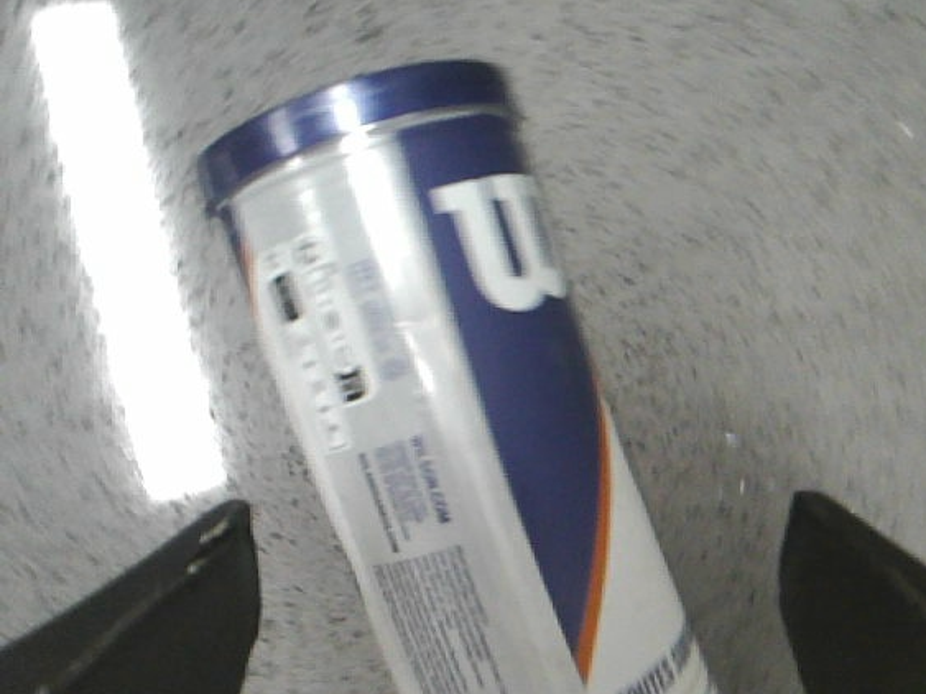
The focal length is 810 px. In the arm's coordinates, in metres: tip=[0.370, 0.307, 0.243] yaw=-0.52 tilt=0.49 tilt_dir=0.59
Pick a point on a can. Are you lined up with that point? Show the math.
Can: at (379, 203)
Spot straight below the gripper: (481, 510)
Offset right in the picture ≈ -0.021 m
Offset up in the picture ≈ 0.063 m
Picture right, in the arm's axes = (cos(yaw), sin(yaw)) = (cos(-0.52), sin(-0.52)) = (0.868, -0.497)
Picture up, in the arm's axes = (-sin(yaw), cos(yaw)) = (0.497, 0.868)
Move = offset right × picture right + offset up × picture up = -0.021 × (0.868, -0.497) + 0.063 × (0.497, 0.868) = (0.013, 0.065) m
Goal = tip + move = (0.370, 0.307) + (0.013, 0.065) = (0.383, 0.372) m
Length of the move = √(0.013² + 0.065²) = 0.066 m
Lined up (within 0.02 m)? 0.066 ≥ 0.02, so no
